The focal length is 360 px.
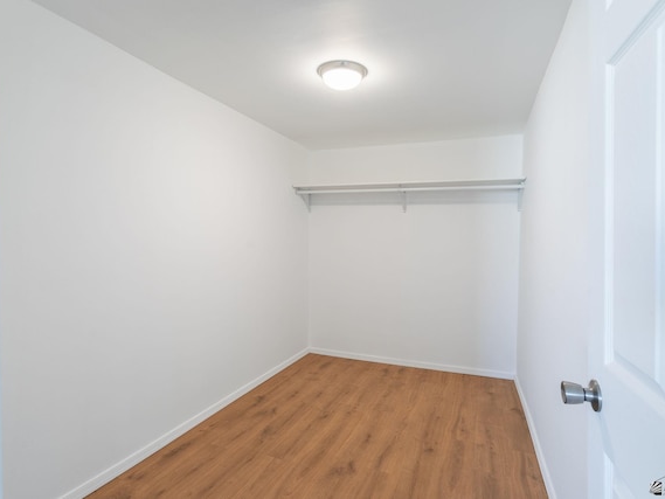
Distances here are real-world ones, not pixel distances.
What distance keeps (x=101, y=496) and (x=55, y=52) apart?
228cm

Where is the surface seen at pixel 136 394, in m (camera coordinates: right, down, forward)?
(-1.21, 0.89, 2.21)

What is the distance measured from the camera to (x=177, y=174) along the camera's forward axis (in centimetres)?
249

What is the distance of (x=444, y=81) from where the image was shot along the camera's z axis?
2.46 meters

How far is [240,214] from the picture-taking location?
317 centimetres

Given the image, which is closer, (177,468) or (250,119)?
(177,468)

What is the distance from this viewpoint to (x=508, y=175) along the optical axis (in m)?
3.64

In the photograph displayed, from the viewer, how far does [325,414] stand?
9.43 feet

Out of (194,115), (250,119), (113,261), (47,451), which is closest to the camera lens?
(47,451)

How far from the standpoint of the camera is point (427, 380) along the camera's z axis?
3590 mm

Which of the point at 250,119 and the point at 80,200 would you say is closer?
the point at 80,200

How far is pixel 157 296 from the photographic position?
2.36 metres

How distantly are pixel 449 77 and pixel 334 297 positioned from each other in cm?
270

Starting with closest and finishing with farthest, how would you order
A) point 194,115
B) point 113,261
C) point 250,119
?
point 113,261 → point 194,115 → point 250,119

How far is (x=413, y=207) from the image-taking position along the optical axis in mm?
3983

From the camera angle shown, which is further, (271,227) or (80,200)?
(271,227)

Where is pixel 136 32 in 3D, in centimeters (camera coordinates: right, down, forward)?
(-104, -115, 190)

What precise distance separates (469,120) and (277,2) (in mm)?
2176

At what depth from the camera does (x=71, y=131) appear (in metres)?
1.83

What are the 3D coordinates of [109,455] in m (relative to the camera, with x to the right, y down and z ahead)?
(-1.27, 1.17, 2.04)

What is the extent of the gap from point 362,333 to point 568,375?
2725 mm

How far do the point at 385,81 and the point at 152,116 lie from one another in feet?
5.09

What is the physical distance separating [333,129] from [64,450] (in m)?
3.14
